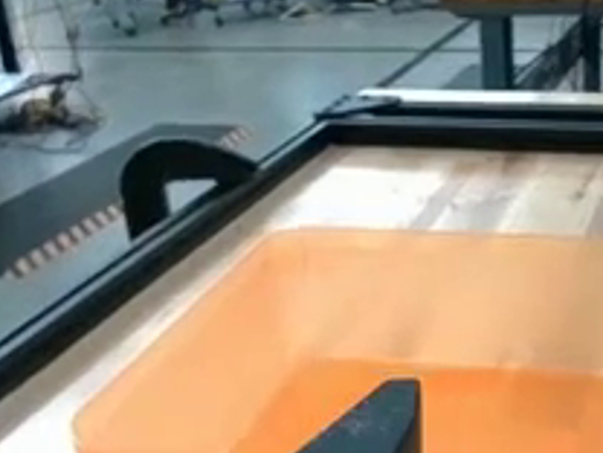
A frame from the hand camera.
Along the optical axis, what's the offset from point (282,434) to point (178,10)?
=> 15.7 feet
From the camera's point of view, which is nearer: point (534,332) or point (24,196)?
=> Point (534,332)
From where this photo was taken, how far away is point (549,53)?
=> 6.2 feet
Determine the distance from point (534,332) to point (178,10).
=> 16.3 feet
Checking: how far is point (186,4) from my camera right now?
=> 16.9 feet
How far off is point (349,193) from whoever took this picture?
=> 2.3 feet
Compute the norm of the vector from point (549,53) to point (186,4).
=> 11.6 feet
